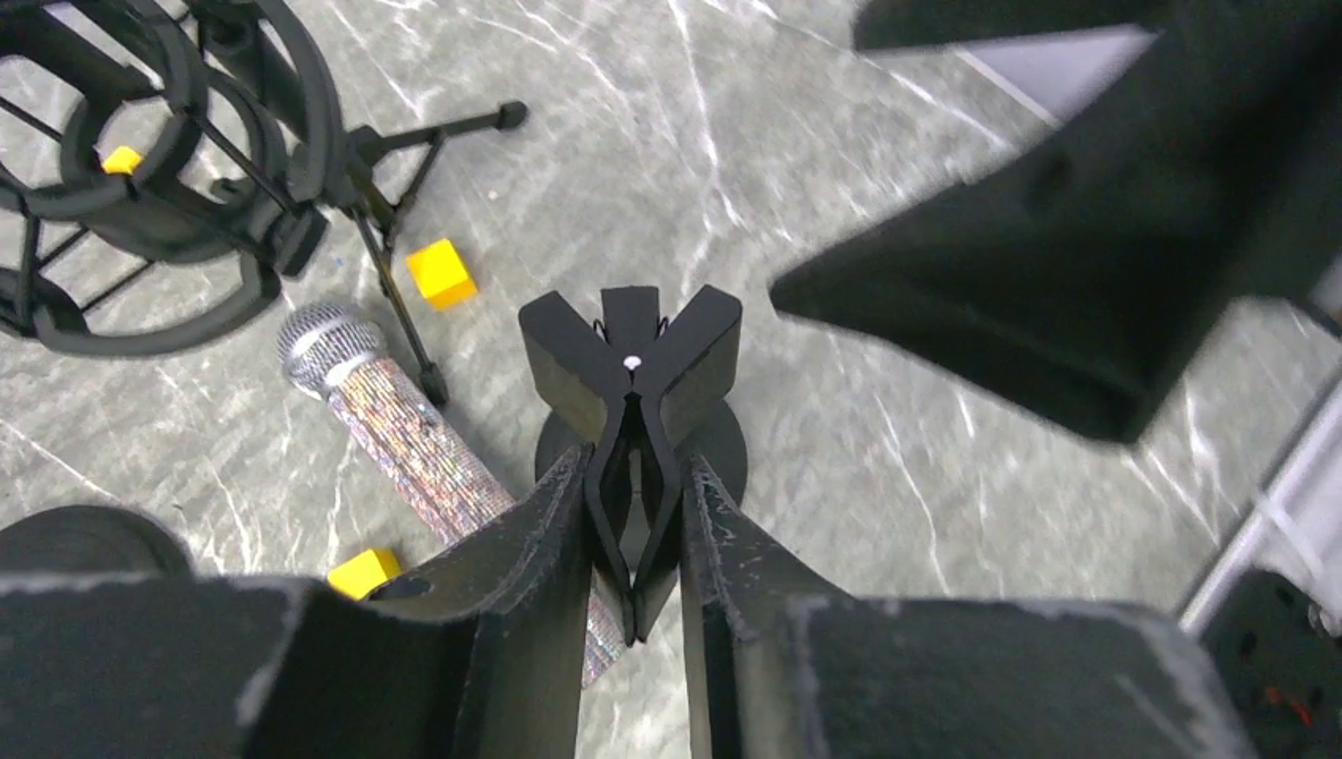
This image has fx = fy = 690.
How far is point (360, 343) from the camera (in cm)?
33.4
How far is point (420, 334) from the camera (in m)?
0.377
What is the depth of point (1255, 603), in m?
0.352
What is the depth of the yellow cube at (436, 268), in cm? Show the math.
Physical size ≈ 3.2 cm
Opposite edges: (426, 248), (455, 303)
Apparent size = √((455 − 426)² + (303 − 248)²) = 62 px
Distance = focal length × physical size / apparent size = 690 × 3.2 / 62 = 35.6 cm
